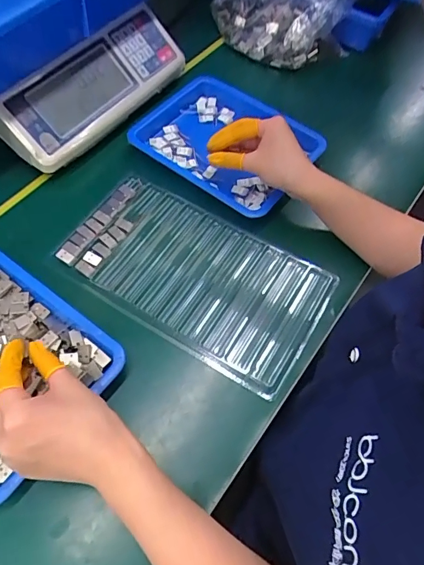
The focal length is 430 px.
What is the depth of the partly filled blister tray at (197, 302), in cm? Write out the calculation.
Edge pixels: (87, 216), (308, 341)
Real size ≈ 28.5 cm
Size in the image = sqrt((308 - 87)^2 + (341 - 216)^2) = 254 px
Distance from the camera = focal length * real size / size in the image = 430 * 28.5 / 254 = 48.2 cm
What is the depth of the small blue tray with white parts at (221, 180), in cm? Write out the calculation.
Edge pixels: (149, 112), (283, 196)
Real size ≈ 21.0 cm
Size in the image = sqrt((283 - 149)^2 + (196 - 112)^2) = 158 px
Distance from the camera = focal length * real size / size in the image = 430 * 21.0 / 158 = 57.2 cm
